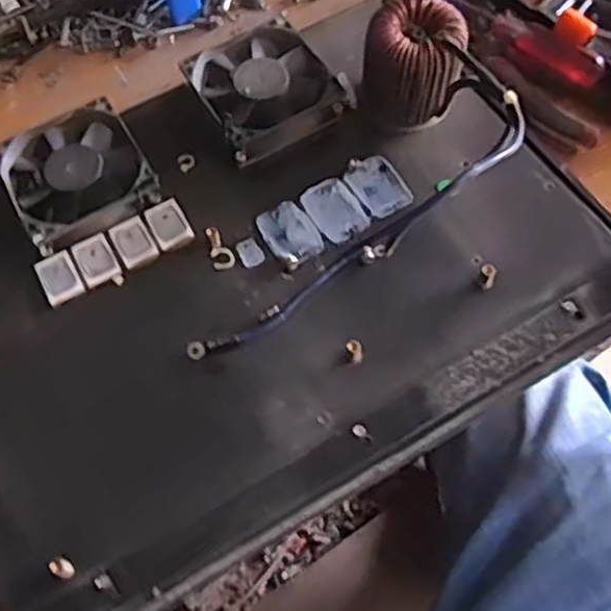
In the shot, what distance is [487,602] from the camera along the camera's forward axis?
535mm

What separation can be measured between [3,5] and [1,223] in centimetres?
20.4

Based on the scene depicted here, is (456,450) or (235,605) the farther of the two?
(235,605)

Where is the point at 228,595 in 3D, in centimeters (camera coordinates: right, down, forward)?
(-10.6, 38.7, 104.1)

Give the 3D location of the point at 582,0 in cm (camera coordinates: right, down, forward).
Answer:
(19.4, -21.5, 52.0)

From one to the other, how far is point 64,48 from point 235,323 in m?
0.273

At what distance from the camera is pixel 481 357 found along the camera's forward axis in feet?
1.342

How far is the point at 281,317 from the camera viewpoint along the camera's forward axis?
415mm

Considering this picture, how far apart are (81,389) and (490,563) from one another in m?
0.318

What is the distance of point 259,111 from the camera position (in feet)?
1.478

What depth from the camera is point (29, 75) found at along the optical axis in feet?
1.716

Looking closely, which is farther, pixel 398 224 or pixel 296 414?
pixel 398 224

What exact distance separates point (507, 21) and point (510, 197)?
0.477 feet

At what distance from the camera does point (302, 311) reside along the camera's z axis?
41.8 centimetres

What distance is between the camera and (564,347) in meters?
0.412

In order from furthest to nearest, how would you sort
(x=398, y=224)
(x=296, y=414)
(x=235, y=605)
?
(x=235, y=605) → (x=398, y=224) → (x=296, y=414)

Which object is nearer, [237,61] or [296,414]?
[296,414]

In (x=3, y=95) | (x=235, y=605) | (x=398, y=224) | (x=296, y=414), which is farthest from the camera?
(x=235, y=605)

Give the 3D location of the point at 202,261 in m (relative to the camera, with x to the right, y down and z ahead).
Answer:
(-0.061, -0.026, 0.431)

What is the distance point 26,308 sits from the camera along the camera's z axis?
1.379 ft

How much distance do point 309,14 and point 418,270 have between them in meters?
0.239

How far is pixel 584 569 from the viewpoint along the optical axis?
1.710 feet

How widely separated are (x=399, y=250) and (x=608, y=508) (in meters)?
0.247
